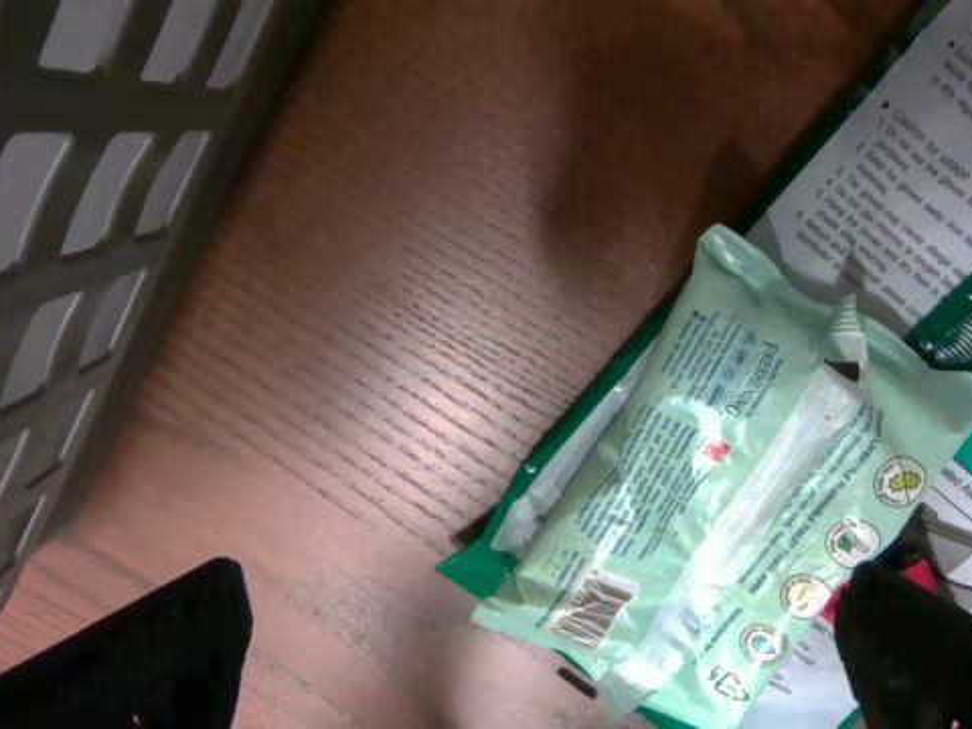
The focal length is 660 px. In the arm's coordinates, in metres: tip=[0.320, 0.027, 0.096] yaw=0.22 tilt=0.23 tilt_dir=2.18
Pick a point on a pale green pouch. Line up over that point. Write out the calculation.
Pale green pouch: at (746, 487)
Where the gripper would land: (566, 390)
Gap right in the image ≈ 0.047 m
Gap up in the image ≈ -0.014 m
Image right, in the arm's axes = (cos(yaw), sin(yaw)) = (cos(0.22), sin(0.22)) = (0.976, 0.218)
Image up, in the arm's axes = (-sin(yaw), cos(yaw)) = (-0.218, 0.976)
Move = gap right · image right + gap up · image up = 0.047 · (0.976, 0.218) + (-0.014) · (-0.218, 0.976) = (0.049, -0.003) m
Target = tip + move = (0.320, 0.027) + (0.049, -0.003) = (0.369, 0.024) m
Length of the move = √(0.049² + (-0.003)²) = 0.049 m
Lined up before the move (within 0.02 m)? 0.049 ≥ 0.02, so no
